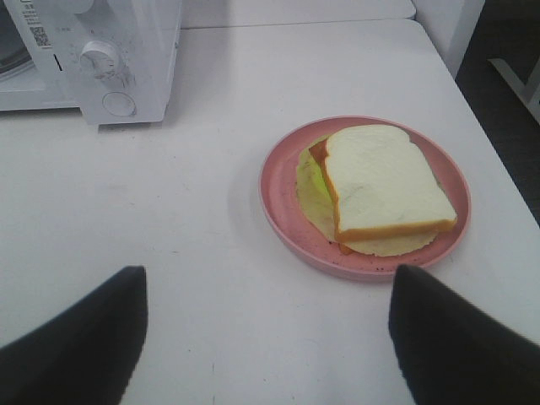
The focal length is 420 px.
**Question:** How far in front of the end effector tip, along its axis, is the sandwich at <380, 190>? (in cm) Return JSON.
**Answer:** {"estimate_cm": 27.0}

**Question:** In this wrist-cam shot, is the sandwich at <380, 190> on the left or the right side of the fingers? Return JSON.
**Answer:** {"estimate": "right"}

